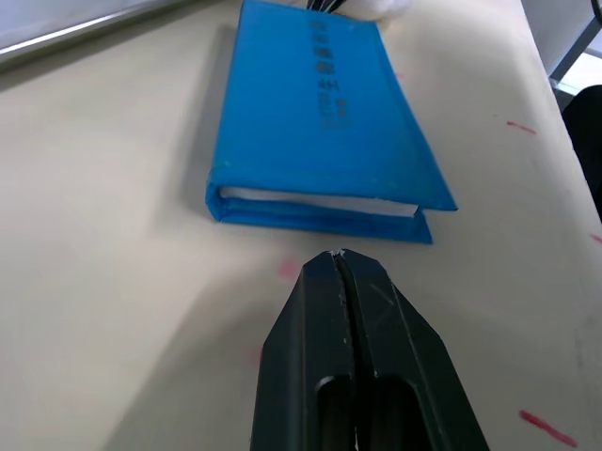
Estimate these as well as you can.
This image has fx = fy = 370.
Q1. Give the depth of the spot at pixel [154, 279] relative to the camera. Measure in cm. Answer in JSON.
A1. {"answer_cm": 10.6}

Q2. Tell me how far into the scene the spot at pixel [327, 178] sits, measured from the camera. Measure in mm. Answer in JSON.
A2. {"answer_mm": 119}

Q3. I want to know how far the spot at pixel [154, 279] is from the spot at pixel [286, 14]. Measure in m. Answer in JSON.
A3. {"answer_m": 0.173}

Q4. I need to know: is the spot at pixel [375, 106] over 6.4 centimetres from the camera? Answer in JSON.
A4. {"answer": true}

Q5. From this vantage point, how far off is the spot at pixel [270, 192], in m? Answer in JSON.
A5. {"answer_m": 0.122}

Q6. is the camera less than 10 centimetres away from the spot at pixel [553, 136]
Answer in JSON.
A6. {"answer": false}

